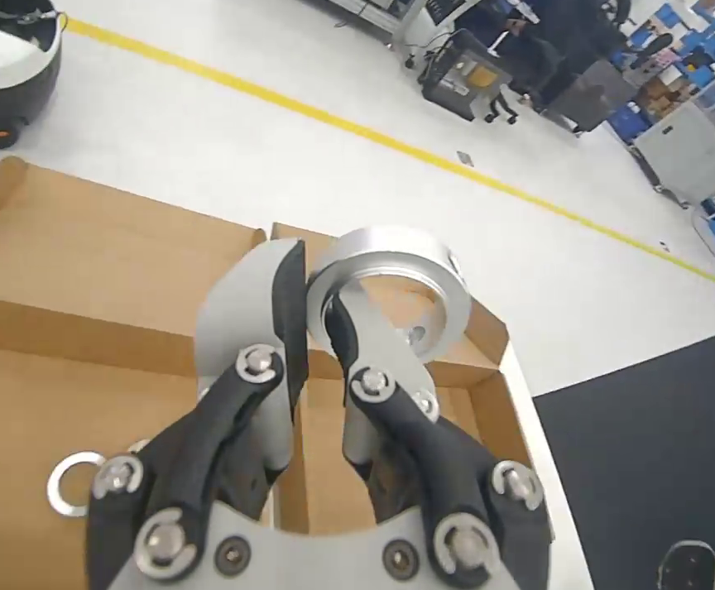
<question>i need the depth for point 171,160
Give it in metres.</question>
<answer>1.374m</answer>
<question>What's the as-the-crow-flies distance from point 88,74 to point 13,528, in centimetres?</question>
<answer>164.9cm</answer>
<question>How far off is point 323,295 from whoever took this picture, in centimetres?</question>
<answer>12.7cm</answer>
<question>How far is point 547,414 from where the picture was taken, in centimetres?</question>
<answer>128.9cm</answer>
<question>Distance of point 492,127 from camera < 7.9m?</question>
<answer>yes</answer>
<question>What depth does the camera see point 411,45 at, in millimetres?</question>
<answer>3014mm</answer>
